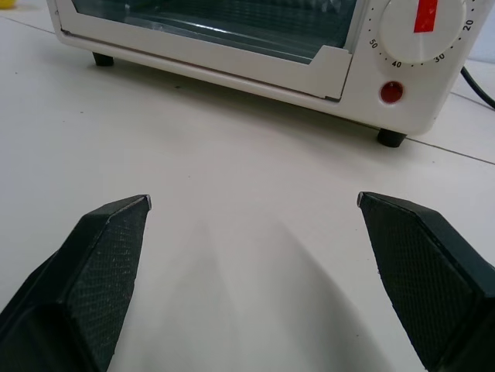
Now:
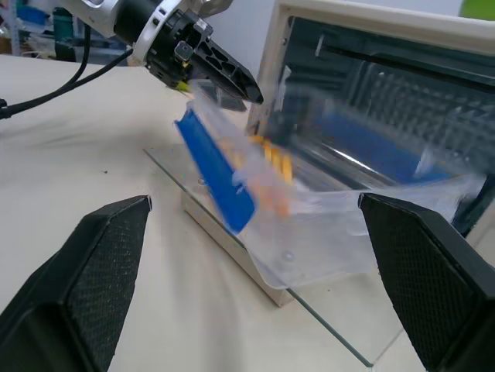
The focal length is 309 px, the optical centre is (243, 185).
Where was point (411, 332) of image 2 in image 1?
on the gripper
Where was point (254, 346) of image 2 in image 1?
hidden
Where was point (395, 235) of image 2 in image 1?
on the gripper
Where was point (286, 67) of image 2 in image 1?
out of view
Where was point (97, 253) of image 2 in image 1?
on the gripper
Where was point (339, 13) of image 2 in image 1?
out of view
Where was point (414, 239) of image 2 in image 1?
on the gripper
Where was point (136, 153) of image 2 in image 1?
out of view
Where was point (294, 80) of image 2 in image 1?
out of view
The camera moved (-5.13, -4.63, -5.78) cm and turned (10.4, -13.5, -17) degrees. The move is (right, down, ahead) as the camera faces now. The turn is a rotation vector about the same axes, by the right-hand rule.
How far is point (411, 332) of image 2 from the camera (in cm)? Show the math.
In image 1: it moves with the camera, so can't triangulate
Depth ≈ 7.2 cm
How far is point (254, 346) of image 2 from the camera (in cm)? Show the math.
In image 1: hidden, so can't triangulate
Depth ≈ 18.2 cm
